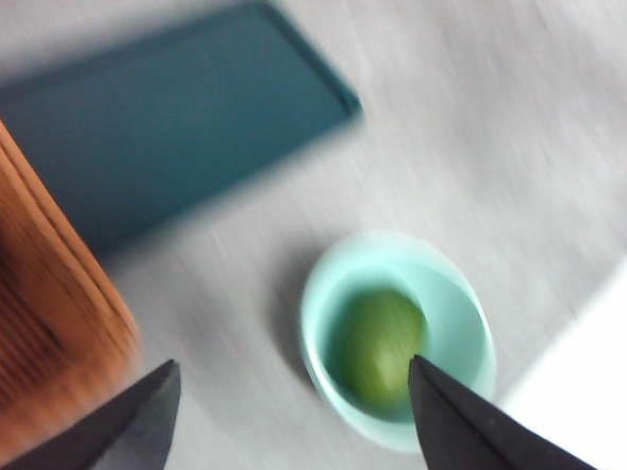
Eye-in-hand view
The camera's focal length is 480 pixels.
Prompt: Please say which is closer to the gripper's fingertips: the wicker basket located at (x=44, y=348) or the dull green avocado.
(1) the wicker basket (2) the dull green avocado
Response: 2

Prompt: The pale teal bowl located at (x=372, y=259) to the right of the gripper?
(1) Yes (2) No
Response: 1

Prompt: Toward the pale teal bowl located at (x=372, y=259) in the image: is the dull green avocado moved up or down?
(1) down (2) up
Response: 2

